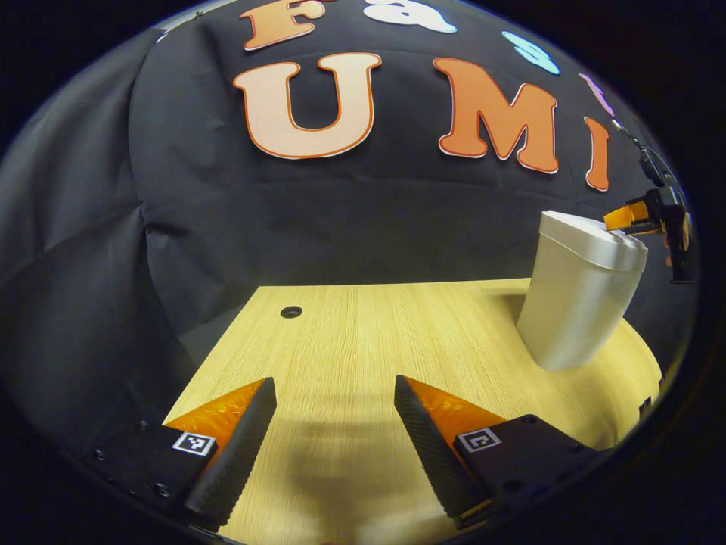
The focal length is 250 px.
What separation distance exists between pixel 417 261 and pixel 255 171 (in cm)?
49.5

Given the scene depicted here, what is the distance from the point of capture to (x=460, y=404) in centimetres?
10.6

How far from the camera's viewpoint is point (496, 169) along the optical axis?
494 millimetres

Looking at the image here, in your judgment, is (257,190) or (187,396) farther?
(257,190)

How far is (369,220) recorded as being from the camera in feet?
1.909

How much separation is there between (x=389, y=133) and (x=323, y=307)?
505mm

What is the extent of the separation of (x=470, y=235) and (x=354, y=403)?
1.741ft

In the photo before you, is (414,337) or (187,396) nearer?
(187,396)

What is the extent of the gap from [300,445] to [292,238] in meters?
0.529

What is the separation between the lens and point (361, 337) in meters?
0.493

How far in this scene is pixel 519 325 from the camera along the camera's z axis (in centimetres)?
45.9

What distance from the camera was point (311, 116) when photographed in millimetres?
433

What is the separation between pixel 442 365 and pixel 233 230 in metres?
0.620

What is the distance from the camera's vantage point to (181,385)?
501mm

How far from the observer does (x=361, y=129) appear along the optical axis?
1.492 feet

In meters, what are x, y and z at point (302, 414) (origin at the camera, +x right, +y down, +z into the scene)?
(-0.087, 0.253, 0.310)

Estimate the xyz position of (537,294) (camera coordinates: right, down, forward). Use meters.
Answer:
(0.347, 0.047, 0.385)

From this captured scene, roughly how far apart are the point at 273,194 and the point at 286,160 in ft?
0.343

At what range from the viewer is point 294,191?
1.759ft

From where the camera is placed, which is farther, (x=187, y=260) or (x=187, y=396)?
(x=187, y=260)

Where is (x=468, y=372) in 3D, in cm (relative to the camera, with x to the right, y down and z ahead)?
(19.9, 20.4, 37.8)
